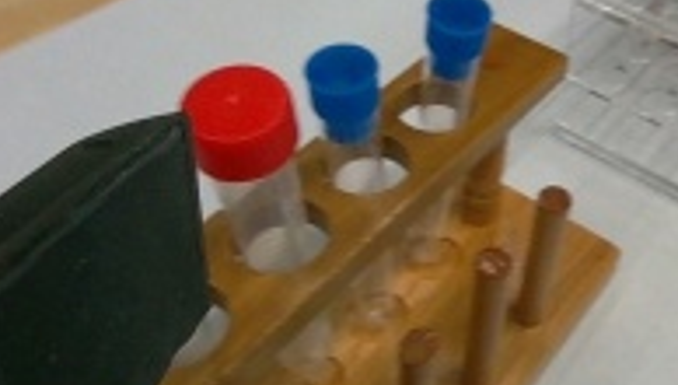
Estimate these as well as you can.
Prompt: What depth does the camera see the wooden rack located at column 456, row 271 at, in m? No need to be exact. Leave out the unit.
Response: 0.26

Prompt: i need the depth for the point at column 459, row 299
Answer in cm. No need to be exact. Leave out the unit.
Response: 25

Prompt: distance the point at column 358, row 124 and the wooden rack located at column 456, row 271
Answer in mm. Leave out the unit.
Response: 103

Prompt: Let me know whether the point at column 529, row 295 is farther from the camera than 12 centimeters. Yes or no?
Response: yes

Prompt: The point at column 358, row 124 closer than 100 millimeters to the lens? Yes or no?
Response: no

